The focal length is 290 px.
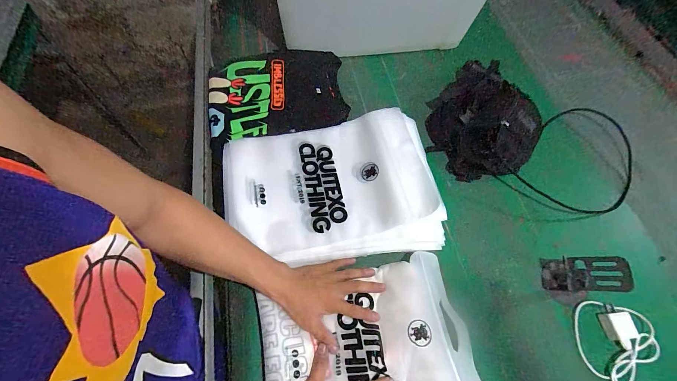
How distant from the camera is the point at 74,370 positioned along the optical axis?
194 millimetres

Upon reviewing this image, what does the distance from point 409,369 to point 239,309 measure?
293 millimetres

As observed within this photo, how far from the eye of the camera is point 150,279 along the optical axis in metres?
0.301

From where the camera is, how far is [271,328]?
1.488 feet

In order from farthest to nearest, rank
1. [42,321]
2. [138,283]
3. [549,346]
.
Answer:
[549,346], [138,283], [42,321]

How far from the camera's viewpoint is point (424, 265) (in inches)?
20.52

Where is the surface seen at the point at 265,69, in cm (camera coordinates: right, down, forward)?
(-17.7, -29.2, 70.7)

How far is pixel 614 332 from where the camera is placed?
1.648 ft

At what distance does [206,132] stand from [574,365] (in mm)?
813

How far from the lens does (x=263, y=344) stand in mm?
448

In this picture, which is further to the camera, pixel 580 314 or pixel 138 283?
pixel 580 314

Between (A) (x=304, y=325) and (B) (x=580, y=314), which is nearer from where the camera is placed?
(A) (x=304, y=325)

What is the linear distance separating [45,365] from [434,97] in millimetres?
813

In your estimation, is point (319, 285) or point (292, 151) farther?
point (292, 151)

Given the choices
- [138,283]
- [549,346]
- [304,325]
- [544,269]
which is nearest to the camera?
[138,283]

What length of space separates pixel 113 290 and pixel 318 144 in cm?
44.5

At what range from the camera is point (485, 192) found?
2.093 ft

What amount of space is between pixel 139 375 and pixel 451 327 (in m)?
0.420

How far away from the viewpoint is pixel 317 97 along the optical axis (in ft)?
2.254

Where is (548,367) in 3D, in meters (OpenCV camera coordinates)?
(0.355, 0.299, 0.495)

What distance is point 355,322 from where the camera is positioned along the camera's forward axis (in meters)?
0.469

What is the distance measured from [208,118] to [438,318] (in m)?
0.599

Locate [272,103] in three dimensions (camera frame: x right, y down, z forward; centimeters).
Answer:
(-14.8, -19.6, 66.3)
